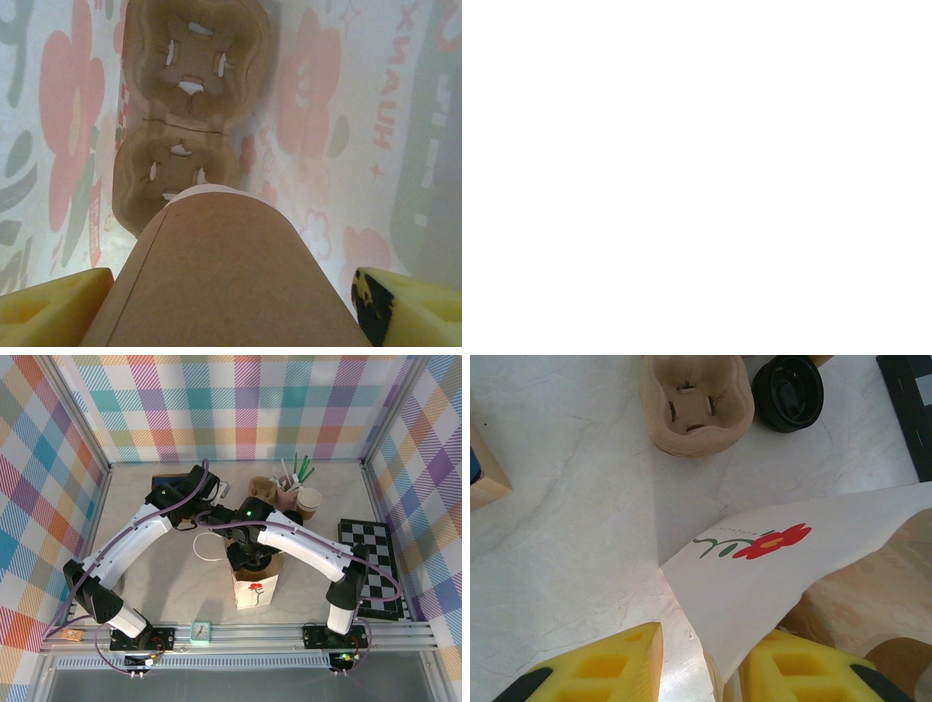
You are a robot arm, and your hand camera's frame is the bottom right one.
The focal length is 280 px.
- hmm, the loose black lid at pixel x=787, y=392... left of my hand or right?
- Right
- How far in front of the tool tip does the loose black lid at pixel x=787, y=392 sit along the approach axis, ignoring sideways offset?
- 32.6 cm
